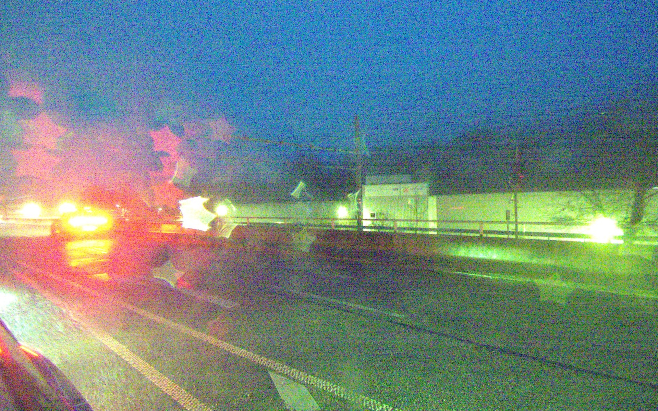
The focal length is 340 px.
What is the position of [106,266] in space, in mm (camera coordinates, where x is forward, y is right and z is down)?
(9220, -5874, 1643)

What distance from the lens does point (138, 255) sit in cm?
1185

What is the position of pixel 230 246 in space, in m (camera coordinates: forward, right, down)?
(13.76, -3.74, 1.64)

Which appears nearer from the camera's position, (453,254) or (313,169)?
(453,254)

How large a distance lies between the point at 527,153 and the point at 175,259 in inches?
543

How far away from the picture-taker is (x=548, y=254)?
6686 mm

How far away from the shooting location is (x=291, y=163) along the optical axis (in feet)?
78.6

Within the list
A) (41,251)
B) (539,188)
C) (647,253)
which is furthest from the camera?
(539,188)

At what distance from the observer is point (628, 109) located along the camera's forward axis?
24440mm

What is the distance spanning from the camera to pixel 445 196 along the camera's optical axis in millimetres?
42855

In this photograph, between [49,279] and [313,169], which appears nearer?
[49,279]

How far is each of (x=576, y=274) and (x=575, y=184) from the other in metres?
22.1

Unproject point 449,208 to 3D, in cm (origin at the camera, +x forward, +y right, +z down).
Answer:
(4280, 1576, 45)

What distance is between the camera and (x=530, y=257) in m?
6.88

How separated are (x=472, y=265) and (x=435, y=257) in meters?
0.88

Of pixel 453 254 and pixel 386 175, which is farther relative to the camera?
pixel 386 175

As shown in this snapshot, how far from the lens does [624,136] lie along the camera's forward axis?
2280 cm

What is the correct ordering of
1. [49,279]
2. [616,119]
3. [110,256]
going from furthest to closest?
[616,119] > [110,256] > [49,279]

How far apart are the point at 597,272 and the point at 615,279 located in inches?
10.5

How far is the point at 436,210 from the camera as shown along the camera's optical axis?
43.5 m

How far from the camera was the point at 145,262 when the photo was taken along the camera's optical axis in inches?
385

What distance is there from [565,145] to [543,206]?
61.6 ft

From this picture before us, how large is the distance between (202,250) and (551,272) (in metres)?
11.0
